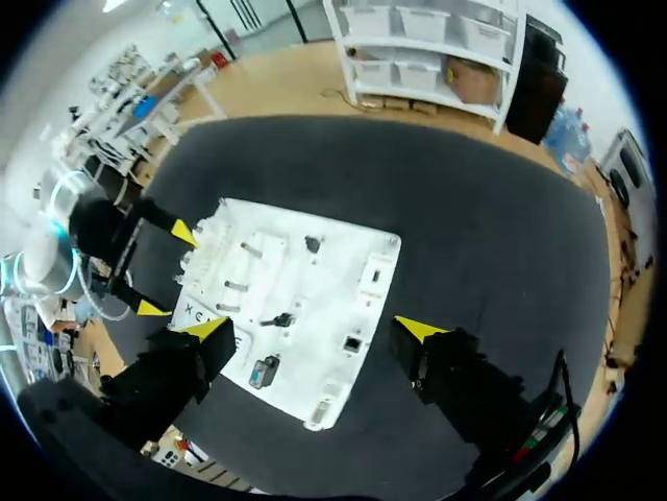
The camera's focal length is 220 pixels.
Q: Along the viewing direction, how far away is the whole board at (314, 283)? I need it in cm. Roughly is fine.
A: 26 cm
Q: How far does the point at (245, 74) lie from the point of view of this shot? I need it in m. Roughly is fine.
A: 2.06 m
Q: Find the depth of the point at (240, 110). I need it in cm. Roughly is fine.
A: 168 cm
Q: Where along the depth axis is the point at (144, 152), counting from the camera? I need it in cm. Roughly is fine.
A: 137 cm
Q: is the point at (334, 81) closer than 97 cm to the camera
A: Nope
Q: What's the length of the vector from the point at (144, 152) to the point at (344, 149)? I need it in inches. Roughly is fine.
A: 81 in
